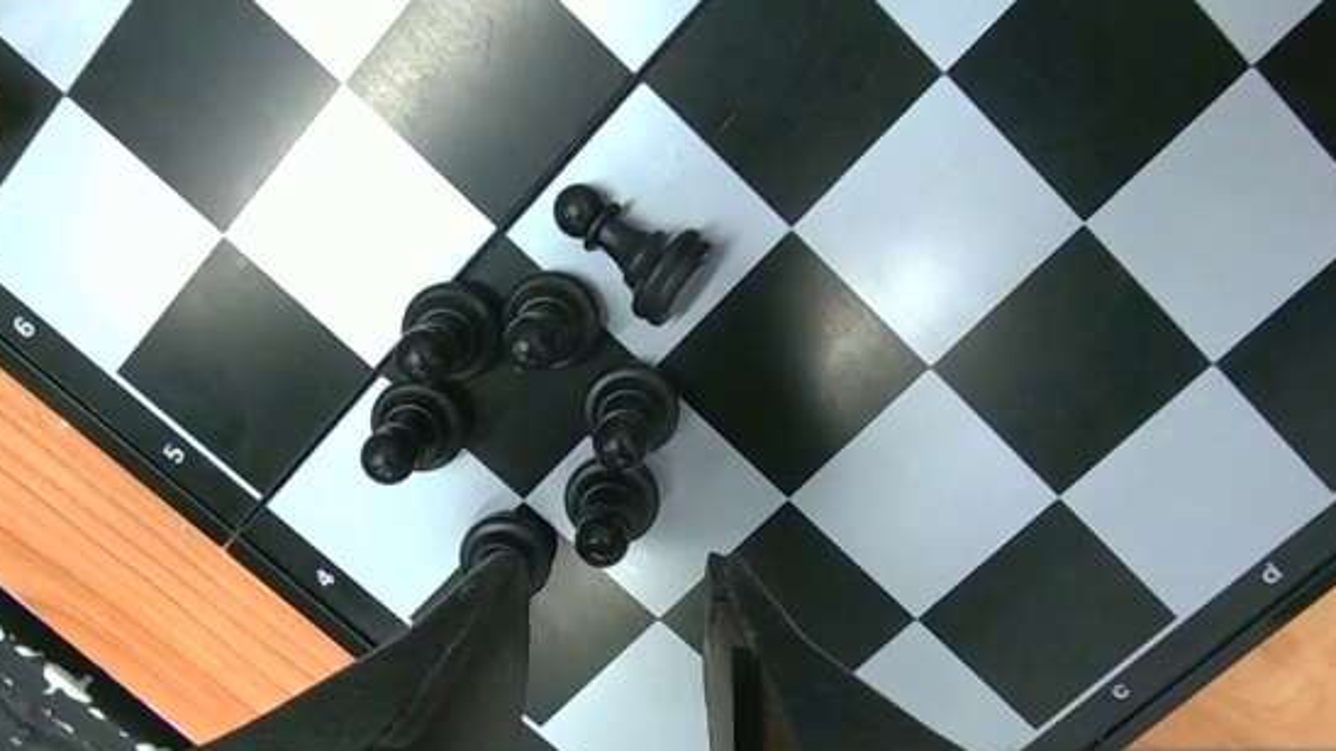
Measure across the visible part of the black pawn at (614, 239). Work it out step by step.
Physical span ≈ 2.5 cm
Edge pixels: (554, 200), (687, 286)
Span in the image = √((687 - 554)² + (286 - 200)²) = 158 px
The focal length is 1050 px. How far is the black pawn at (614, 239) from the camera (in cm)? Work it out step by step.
Distance from the camera = focal length × physical span / span in the image = 1050 × 2.5 / 158 = 16.6 cm
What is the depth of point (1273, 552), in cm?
17.5
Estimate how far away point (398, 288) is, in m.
0.169
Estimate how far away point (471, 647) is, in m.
0.105
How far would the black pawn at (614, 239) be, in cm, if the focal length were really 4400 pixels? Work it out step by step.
Distance from the camera = focal length × physical span / span in the image = 4400 × 2.5 / 158 = 69.6 cm
